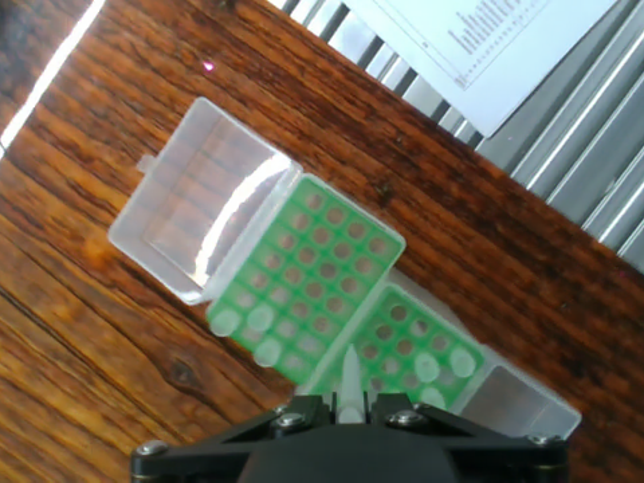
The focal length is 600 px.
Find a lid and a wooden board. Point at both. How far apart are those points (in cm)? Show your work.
Lid: pixel (218, 183), depth ≈ 52.2 cm
Wooden board: pixel (83, 368), depth ≈ 56.2 cm
Gap across the image ≈ 21.4 cm
Depth gap = 56.2 − 52.2 = 4.0 cm
Distance = √(gap across the image² + depth gap²) = √(21.4² + 4.0²) = 21.8 cm
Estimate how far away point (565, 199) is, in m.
0.541
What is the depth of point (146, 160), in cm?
54.2
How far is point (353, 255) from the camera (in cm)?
40.9
